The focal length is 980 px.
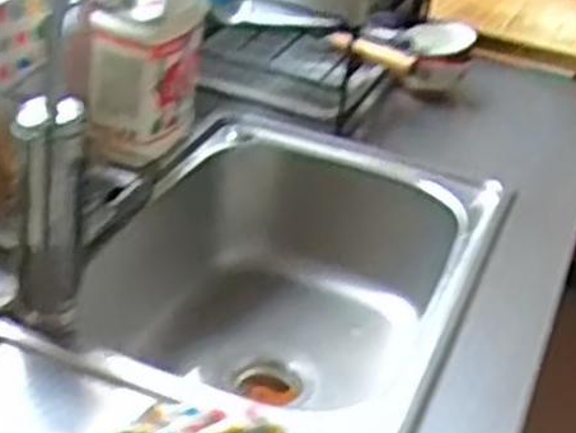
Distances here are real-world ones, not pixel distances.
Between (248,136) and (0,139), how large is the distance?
337 millimetres

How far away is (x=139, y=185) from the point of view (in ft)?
3.358

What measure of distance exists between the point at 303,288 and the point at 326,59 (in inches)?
11.09

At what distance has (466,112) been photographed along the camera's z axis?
1.322 metres

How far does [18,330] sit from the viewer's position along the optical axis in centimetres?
83.7

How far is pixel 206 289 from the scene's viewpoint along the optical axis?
1.206m

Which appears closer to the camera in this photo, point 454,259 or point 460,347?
point 460,347

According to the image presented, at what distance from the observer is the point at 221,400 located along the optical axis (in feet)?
2.550

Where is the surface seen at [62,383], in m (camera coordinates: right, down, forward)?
(-0.190, 0.141, 0.809)

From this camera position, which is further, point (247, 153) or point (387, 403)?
point (247, 153)

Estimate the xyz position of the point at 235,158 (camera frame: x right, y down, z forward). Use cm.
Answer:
(-6.2, -6.8, 116.8)

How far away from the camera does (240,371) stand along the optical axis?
3.671 ft

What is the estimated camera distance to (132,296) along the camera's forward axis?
3.303 ft

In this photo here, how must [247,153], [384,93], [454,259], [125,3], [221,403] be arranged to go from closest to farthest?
1. [221,403]
2. [125,3]
3. [454,259]
4. [247,153]
5. [384,93]

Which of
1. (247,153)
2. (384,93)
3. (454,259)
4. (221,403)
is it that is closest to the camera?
(221,403)

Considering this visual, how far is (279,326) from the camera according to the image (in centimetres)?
117.4

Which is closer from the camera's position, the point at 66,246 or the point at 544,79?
the point at 66,246

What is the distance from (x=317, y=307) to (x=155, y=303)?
21.8 cm

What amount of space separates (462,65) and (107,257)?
0.578 m

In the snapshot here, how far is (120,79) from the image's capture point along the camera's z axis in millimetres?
1015

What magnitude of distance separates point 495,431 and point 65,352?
0.367 meters

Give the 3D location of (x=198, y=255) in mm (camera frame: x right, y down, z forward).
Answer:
(-107, 47, 1172)

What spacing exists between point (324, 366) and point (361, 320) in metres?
0.079
